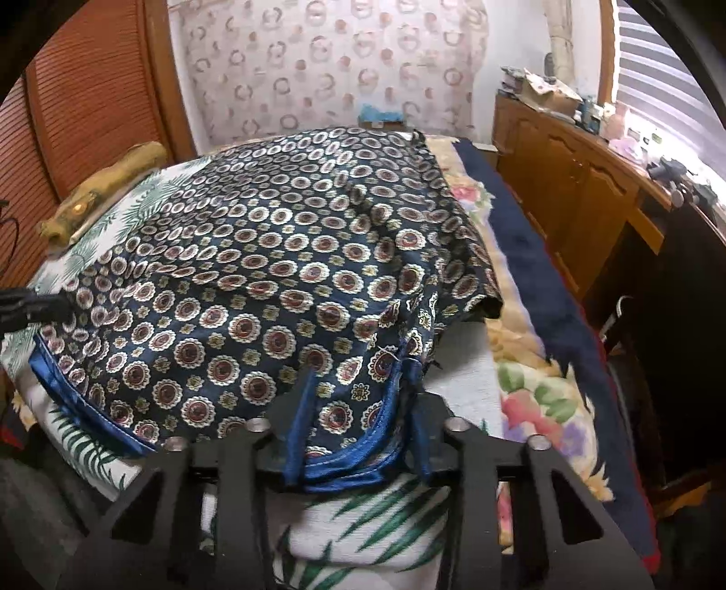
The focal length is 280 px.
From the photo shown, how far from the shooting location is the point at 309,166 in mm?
229

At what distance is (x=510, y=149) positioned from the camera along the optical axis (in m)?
1.49

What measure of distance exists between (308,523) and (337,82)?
87.09 inches

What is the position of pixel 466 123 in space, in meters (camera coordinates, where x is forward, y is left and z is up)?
(1.677, -0.838, 1.332)

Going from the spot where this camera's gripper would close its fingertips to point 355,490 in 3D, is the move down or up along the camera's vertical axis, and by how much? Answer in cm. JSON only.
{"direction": "down", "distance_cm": 4.3}

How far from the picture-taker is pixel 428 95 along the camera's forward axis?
5.131 feet

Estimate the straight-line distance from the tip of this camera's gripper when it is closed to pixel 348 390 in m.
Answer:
0.02

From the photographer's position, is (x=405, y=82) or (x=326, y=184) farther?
(x=405, y=82)

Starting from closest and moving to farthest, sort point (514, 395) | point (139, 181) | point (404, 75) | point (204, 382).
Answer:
point (204, 382) → point (514, 395) → point (139, 181) → point (404, 75)

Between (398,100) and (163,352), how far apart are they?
2.15 m

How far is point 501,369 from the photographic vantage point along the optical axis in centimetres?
38.7

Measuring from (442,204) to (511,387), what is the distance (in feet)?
1.06

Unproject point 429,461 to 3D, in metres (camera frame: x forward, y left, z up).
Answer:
(0.064, -0.020, -0.043)

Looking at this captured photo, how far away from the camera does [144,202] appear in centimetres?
31.6

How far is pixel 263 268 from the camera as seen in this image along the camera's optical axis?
153 millimetres

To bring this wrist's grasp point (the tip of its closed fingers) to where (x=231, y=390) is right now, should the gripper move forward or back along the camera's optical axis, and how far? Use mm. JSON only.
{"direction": "back", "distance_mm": 21}

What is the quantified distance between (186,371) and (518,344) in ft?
1.53

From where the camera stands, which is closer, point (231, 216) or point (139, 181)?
point (231, 216)

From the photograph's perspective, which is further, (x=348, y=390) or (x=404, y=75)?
(x=404, y=75)

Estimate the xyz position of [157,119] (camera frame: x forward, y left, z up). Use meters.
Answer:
(0.916, 0.993, 0.911)

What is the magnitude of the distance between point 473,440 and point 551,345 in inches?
18.00

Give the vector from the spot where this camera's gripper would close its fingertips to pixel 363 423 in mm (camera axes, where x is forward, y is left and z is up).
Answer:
(-26, -2, -12)

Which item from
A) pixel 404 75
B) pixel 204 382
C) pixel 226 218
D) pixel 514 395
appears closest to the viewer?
pixel 204 382

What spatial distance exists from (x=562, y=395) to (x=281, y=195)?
0.47 metres

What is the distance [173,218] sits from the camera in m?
0.22

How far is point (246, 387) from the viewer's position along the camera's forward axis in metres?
0.11

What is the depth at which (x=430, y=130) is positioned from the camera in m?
1.76
